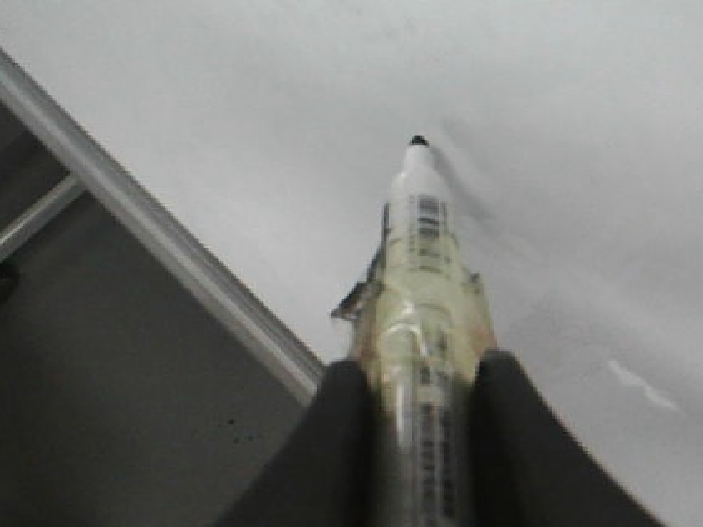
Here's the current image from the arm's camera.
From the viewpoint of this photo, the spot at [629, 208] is 0.161m away.
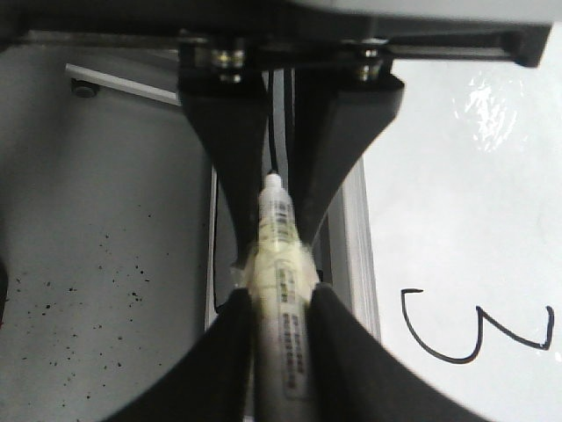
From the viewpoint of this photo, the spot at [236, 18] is 0.094m away.
